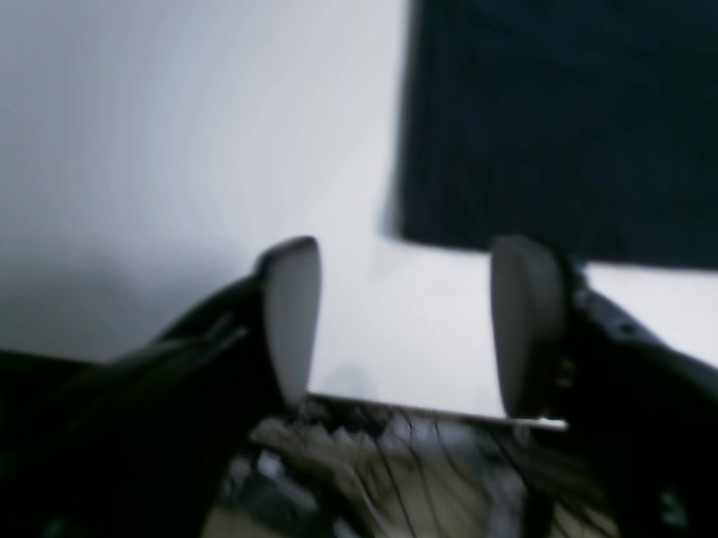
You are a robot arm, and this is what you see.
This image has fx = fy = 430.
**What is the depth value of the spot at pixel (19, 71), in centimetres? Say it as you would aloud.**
Twenty-two centimetres

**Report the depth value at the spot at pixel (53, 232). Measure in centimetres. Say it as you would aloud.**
Twenty-one centimetres

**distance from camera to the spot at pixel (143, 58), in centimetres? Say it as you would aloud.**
Twenty-three centimetres

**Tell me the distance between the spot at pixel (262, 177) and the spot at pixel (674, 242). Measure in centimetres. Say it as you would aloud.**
Twenty-two centimetres

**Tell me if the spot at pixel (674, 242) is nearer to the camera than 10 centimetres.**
No

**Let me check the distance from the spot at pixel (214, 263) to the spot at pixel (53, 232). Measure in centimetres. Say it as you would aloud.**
Seven centimetres

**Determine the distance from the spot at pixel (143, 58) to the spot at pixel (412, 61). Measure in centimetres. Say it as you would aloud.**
Fourteen centimetres

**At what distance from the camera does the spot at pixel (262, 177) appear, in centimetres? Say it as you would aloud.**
Twenty-one centimetres

